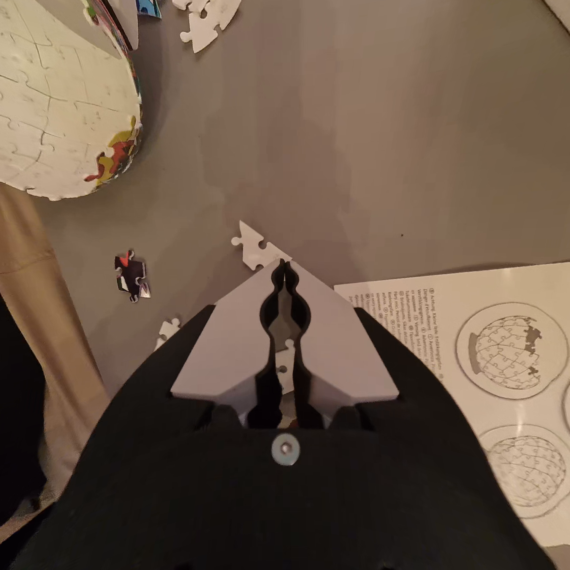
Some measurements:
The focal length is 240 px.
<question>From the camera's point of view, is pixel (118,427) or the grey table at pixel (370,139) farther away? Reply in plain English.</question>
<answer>The grey table at pixel (370,139) is further away.</answer>
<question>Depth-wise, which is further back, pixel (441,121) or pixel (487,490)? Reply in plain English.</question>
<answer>Pixel (441,121) is more distant.</answer>
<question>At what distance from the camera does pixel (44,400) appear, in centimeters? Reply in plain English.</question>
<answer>Approximately 23 centimetres.</answer>
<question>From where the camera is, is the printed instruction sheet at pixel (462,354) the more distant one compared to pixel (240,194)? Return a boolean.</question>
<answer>false</answer>
